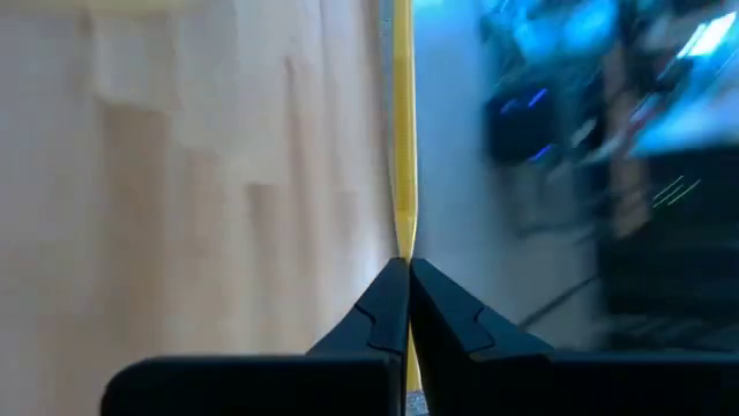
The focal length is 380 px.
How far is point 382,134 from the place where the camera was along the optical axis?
0.385 metres

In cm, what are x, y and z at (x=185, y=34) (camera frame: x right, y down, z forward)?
(-12.3, -11.3, 24.1)

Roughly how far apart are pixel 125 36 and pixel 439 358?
0.805ft

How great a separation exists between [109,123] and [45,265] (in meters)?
0.080

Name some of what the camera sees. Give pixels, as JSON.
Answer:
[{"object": "thin yellow stick", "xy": [402, 127]}]

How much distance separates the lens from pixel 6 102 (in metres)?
0.175

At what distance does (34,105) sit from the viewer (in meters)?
0.182

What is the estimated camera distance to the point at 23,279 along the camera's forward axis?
0.572 feet

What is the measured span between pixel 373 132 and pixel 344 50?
8.1 cm

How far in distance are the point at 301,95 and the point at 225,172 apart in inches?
3.86

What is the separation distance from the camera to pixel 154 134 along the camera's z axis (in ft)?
0.728

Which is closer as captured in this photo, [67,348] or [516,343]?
[516,343]

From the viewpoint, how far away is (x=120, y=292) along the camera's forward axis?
0.202m

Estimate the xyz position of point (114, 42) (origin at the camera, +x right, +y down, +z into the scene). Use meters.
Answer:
(-0.147, -0.094, 0.209)

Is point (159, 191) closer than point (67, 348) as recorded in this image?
No

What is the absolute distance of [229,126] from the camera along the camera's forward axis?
25.9cm

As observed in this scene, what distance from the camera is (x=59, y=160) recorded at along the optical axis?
0.187 meters

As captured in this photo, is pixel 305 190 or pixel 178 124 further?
pixel 305 190
